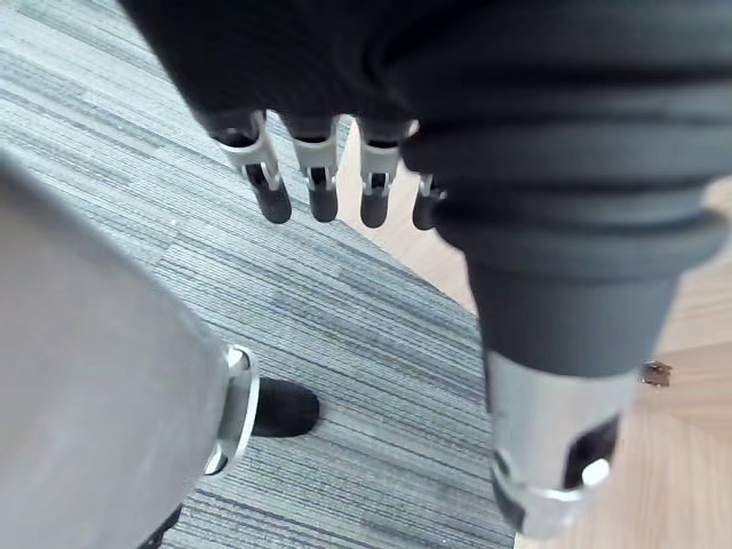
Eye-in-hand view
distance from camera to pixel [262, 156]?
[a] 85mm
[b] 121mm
b
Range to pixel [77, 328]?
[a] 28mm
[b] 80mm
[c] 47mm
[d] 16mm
b
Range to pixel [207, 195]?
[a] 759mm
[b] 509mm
b
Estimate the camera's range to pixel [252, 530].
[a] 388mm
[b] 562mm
a
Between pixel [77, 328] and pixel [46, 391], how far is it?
14mm
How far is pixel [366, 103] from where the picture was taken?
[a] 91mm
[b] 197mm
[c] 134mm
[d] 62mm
d
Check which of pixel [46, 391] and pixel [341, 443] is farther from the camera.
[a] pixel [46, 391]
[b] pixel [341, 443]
b
